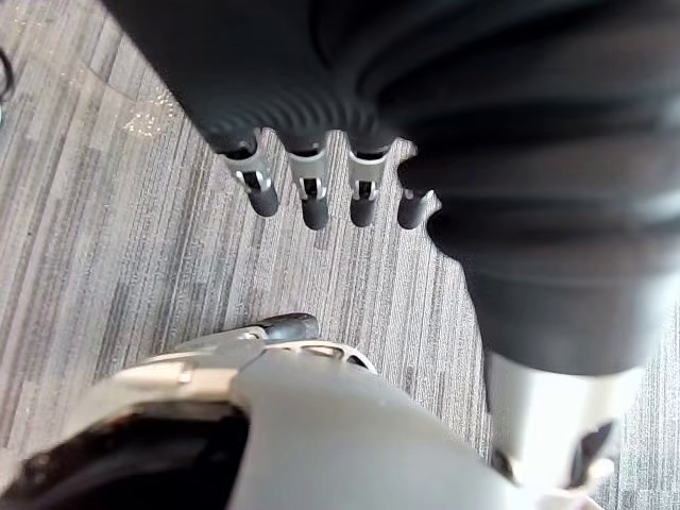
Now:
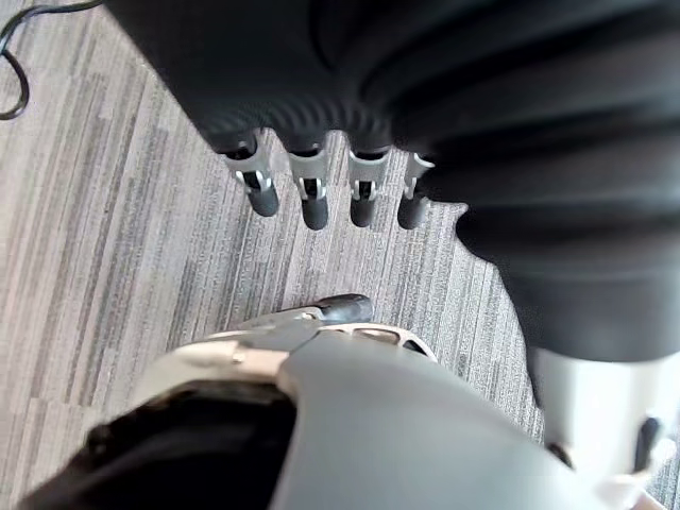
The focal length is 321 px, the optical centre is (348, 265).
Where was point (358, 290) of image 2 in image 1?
[304, 308]
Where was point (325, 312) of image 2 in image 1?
[269, 332]
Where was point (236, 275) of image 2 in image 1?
[173, 297]
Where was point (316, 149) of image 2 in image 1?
on the gripper
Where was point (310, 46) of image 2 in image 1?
on the gripper
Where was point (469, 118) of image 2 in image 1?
on the gripper
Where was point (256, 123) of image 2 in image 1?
on the gripper
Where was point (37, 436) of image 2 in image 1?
out of view
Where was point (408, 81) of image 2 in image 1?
on the gripper
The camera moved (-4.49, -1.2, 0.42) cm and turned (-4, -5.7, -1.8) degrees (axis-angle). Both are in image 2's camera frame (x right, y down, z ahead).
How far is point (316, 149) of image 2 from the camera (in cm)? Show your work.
Match in image 1: it moves with the camera, so can't triangulate
Estimated depth ≈ 14.0 cm
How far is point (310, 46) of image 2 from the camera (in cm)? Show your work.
Match in image 1: it moves with the camera, so can't triangulate
Estimated depth ≈ 6.4 cm
